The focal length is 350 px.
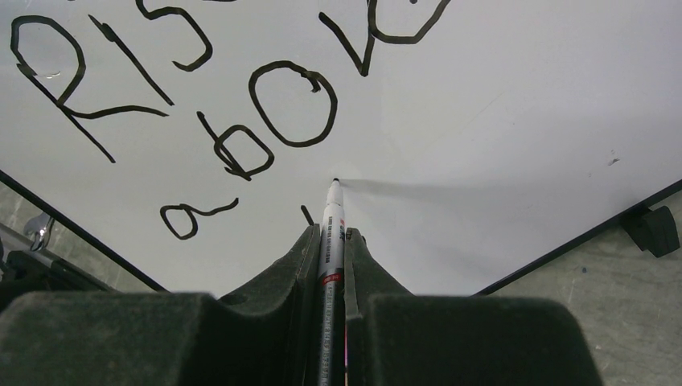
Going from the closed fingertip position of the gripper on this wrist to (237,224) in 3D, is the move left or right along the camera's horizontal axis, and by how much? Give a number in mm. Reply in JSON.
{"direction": "left", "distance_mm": 58}

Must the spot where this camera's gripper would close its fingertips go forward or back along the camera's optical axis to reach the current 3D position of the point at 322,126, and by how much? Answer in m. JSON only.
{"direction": "forward", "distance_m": 0.029}

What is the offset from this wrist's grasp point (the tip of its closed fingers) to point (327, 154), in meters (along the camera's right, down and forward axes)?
(-0.005, -0.038, 0.035)

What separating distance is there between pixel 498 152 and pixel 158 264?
21.2 centimetres

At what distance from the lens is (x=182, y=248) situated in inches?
8.32

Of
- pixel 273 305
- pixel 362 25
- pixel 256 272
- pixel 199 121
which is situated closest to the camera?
pixel 273 305

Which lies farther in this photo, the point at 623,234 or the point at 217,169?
the point at 623,234

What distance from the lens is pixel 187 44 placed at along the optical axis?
0.525 ft

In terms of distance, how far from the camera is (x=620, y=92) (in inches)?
6.68

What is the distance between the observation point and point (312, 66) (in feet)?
0.538

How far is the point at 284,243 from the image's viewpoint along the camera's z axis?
0.210 m

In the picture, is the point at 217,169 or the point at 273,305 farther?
the point at 217,169

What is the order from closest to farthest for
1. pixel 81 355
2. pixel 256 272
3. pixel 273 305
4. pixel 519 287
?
pixel 81 355
pixel 273 305
pixel 256 272
pixel 519 287

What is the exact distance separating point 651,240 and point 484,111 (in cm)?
12.4

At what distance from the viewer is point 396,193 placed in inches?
7.67

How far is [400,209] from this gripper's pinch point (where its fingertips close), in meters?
0.063

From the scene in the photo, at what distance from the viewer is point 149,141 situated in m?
0.181

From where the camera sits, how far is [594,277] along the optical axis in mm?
225

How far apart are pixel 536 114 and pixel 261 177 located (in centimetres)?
14.6

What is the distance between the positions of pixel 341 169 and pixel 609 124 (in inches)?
5.51

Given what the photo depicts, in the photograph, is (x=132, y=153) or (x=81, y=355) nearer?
(x=81, y=355)

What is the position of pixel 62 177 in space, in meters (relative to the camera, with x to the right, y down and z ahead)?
(-0.157, -0.008, 0.190)

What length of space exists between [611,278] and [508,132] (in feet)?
0.424

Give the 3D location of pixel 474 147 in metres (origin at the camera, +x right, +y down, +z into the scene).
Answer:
(0.066, -0.023, 0.182)

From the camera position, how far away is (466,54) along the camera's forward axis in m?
0.161

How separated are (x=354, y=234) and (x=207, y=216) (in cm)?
10.8

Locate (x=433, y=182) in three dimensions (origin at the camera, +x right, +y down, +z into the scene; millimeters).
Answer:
(47, -5, 192)
